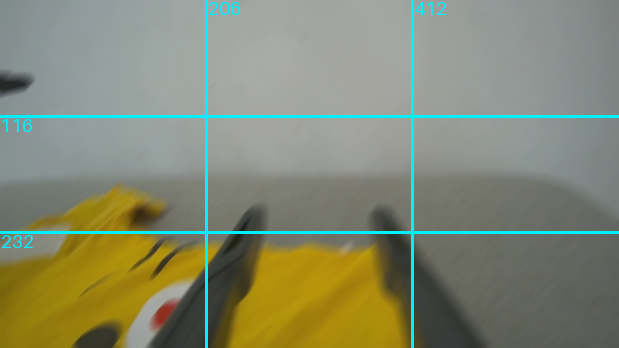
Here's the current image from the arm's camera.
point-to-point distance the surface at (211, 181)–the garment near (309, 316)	11.2 in
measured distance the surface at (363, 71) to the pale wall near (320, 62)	2.9 in
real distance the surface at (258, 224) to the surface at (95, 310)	8.6 in
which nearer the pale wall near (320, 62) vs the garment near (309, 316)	the garment
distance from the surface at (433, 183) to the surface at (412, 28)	9.6 in
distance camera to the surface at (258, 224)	3.9 in
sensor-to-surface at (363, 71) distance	18.6 in
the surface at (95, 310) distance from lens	8.7 in
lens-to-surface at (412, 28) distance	16.8 in
